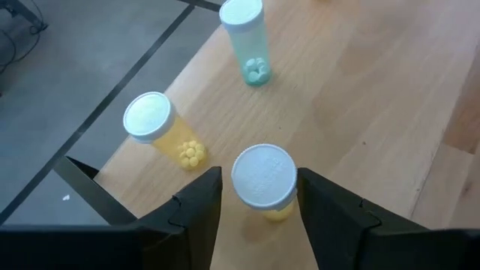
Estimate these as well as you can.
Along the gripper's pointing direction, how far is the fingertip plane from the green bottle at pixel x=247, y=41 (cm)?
7.0cm.
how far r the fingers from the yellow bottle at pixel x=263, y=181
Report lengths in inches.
0.6in.
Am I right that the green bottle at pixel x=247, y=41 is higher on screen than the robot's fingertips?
Yes.
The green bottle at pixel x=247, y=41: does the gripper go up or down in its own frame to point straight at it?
Up.
